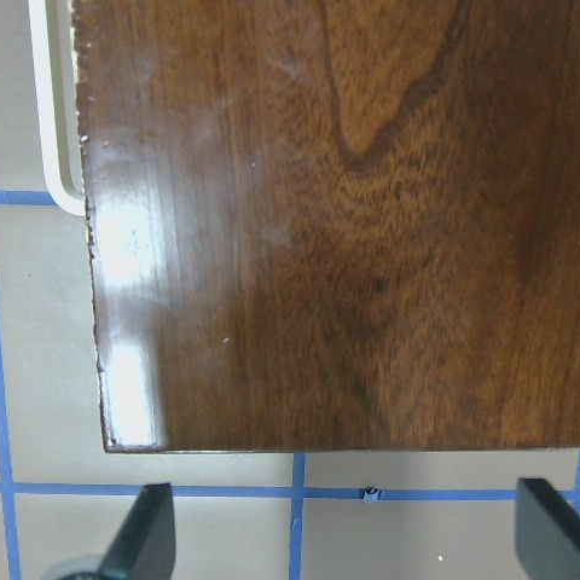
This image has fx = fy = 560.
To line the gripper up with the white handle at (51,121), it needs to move 4.9 inches to the left.
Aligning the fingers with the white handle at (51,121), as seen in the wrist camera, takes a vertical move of 4.9 inches up.
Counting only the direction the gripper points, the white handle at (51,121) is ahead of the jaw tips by 4.3 inches.
